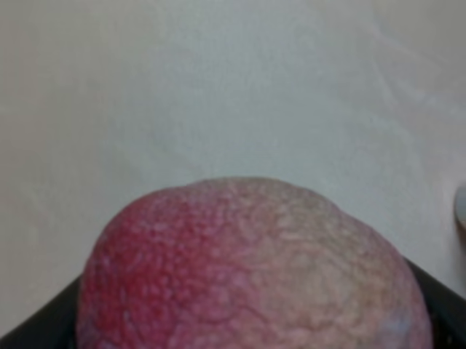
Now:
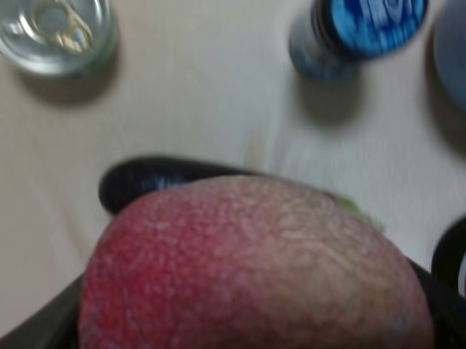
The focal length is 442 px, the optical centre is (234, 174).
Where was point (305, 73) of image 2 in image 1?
out of view
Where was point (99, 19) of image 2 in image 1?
out of view
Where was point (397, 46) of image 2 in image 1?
out of view
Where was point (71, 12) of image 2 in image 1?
out of view
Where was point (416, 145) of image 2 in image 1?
out of view
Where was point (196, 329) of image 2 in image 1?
moved
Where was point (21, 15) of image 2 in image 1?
out of view
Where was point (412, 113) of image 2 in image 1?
out of view
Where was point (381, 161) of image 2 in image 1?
out of view
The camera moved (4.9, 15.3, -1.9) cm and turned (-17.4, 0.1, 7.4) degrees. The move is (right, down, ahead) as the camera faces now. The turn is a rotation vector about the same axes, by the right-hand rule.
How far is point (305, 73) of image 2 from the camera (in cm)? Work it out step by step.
Same point in image 1: out of view, so can't triangulate
Depth by eye: about 27.2 cm
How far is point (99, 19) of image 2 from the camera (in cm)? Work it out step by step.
Same point in image 1: out of view, so can't triangulate
Depth by eye: about 23.7 cm
